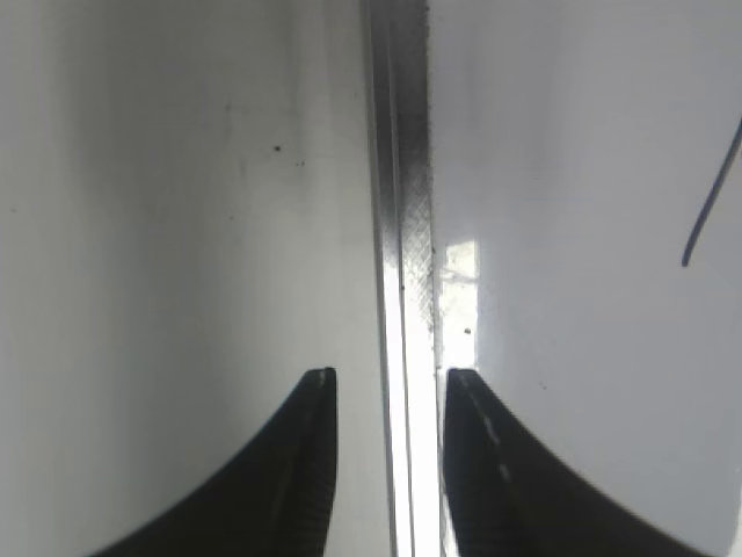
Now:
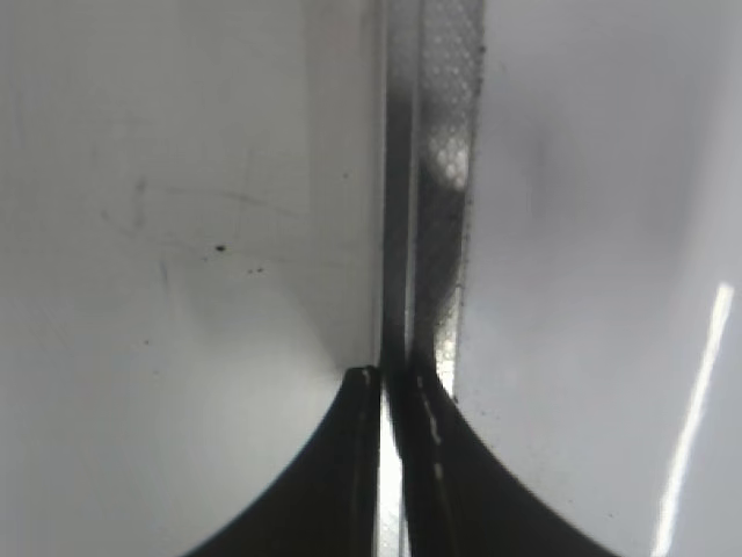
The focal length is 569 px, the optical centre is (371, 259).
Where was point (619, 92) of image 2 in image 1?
[522, 36]
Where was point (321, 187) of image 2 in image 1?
[339, 110]
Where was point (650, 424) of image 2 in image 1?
[576, 274]
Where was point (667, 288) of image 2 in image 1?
[572, 169]
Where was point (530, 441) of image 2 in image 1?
[491, 289]
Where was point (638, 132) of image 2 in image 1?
[537, 62]
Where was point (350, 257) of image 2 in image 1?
[360, 157]
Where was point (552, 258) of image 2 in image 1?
[492, 151]
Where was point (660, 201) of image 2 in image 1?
[558, 107]
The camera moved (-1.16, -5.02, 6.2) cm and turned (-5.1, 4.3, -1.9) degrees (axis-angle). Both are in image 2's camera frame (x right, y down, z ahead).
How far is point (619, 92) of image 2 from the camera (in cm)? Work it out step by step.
Same point in image 1: (522, 36)
Lens distortion: small
Corrected for the turn = (522, 36) rotated by (5.1, -4.3, 1.9) degrees = (490, -15)
Shift in x = 490 - 619 = -129 px
Pixels from centre = 490 - 371 = 119 px
Depth = (focal length * move right - pixels from centre * move ahead) / shift = (569 * (-1.16) - 119 * 6.2) / (-129) = (-660.04 - 737.8) / (-129) = -1397.84 / (-129) = 10.8 cm
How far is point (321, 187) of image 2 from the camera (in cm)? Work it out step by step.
Same point in image 1: (339, 110)
Lens distortion: small
Corrected for the turn = (339, 110) rotated by (5.1, -4.3, 1.9) degrees = (300, 51)
Shift in y = 51 - 187 = -136 px
Pixels from centre = 51 - 259 = -208 px
Depth = (focal length * move down - pixels from centre * move ahead) / shift = (569 * (-5.02) - (-208) * 6.2) / (-136) = (-2856.38 - (-1289.6)) / (-136) = -1566.78 / (-136) = 11.5 cm
